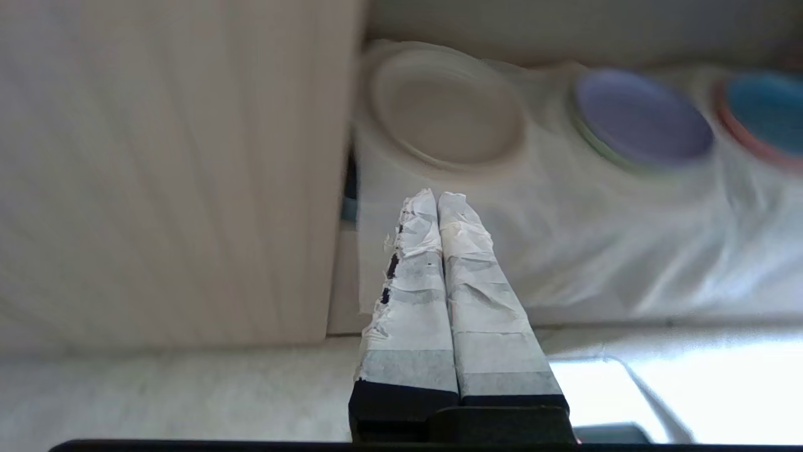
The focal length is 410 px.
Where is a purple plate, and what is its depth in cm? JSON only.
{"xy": [640, 117], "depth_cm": 57.9}
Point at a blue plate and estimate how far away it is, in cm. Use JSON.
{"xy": [765, 95], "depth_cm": 66.5}
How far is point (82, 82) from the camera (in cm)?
23.6
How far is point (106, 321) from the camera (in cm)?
55.2
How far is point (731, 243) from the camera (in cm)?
57.9
